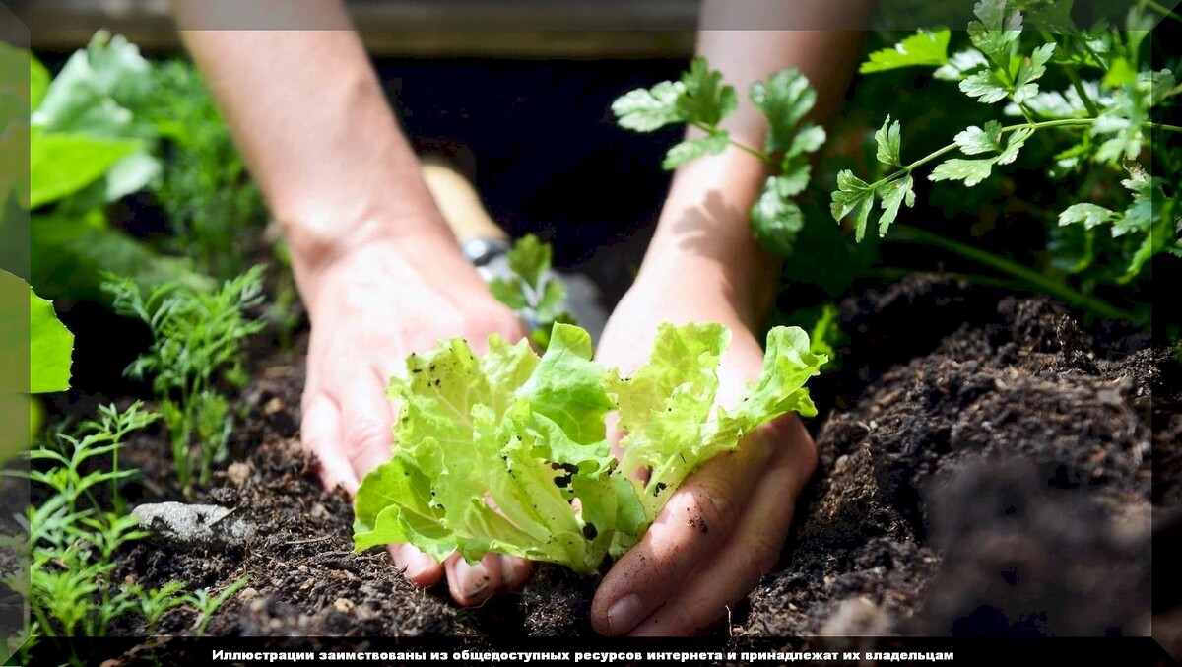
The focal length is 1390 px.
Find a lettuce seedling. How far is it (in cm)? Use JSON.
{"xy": [556, 443], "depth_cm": 50.1}
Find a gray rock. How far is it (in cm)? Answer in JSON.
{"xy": [193, 524], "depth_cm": 57.9}
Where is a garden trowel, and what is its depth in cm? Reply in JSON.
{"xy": [497, 241], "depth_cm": 84.3}
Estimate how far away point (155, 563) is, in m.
0.569
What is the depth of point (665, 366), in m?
0.541
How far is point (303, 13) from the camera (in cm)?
76.2
